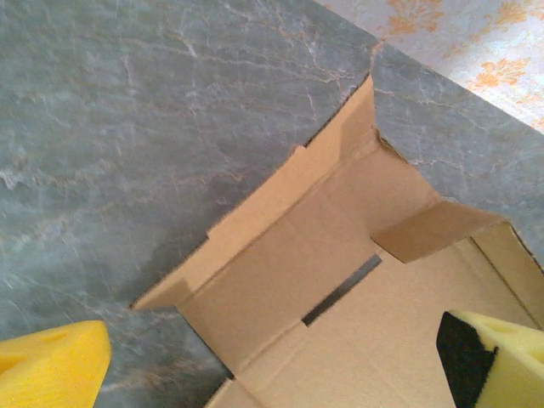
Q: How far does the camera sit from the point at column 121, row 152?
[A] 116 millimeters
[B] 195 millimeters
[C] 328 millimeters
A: [B] 195 millimeters
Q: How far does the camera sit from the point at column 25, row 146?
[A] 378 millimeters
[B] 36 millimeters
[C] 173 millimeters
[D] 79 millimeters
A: [C] 173 millimeters
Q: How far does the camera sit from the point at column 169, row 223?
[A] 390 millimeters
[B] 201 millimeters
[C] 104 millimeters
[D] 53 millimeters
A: [B] 201 millimeters
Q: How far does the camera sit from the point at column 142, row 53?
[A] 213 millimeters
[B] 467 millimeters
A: [A] 213 millimeters
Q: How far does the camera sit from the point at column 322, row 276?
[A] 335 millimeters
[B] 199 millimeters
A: [B] 199 millimeters
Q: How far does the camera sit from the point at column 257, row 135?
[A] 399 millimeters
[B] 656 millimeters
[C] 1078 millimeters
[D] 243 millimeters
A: [D] 243 millimeters
